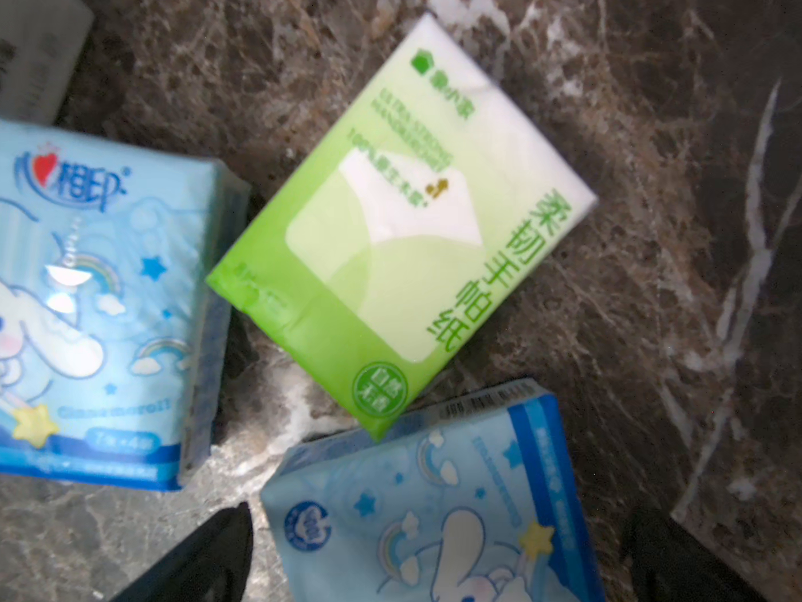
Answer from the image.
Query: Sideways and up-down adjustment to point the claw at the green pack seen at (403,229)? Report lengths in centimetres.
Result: left 0.7, up 6.4
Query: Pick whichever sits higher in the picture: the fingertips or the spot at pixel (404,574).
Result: the fingertips
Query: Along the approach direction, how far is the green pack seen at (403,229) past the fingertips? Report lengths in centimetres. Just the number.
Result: 1.7
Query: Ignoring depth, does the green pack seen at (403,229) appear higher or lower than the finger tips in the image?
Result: higher
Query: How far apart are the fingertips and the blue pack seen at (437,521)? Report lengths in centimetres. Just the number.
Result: 0.5
